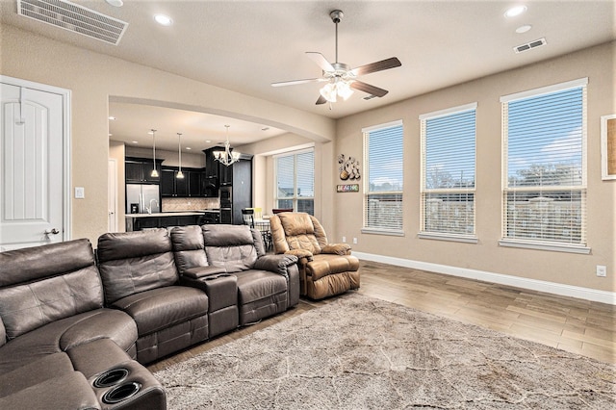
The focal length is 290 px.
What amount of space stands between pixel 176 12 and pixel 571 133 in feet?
15.8

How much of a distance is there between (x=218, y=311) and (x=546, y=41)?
465 centimetres

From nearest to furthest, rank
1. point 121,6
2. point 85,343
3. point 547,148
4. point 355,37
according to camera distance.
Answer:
point 85,343, point 121,6, point 355,37, point 547,148

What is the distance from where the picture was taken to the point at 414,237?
17.6ft

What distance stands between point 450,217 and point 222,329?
13.1 feet

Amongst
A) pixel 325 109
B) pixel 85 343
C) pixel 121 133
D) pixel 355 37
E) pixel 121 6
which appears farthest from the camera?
pixel 121 133

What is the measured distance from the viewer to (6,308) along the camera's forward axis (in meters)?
1.90

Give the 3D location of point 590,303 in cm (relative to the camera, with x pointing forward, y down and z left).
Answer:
(350, 117, -336)

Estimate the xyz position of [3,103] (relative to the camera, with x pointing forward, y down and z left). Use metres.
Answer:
(2.97, -1.03, 3.08)

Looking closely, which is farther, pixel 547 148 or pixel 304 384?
pixel 547 148

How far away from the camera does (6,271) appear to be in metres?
1.98

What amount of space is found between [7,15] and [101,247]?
2.47 meters

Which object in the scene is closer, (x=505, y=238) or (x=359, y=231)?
(x=505, y=238)

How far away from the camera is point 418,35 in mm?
3250

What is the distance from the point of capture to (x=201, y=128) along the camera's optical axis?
719cm

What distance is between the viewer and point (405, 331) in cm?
279

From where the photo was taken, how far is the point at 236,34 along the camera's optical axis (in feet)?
10.6

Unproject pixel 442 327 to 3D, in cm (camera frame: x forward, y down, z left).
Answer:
(287, 120, -131)

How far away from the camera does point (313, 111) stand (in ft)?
19.7

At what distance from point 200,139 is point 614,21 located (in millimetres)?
8191

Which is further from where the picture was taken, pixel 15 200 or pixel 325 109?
pixel 325 109

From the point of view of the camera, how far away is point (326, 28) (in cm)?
311

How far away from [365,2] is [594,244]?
12.7 ft
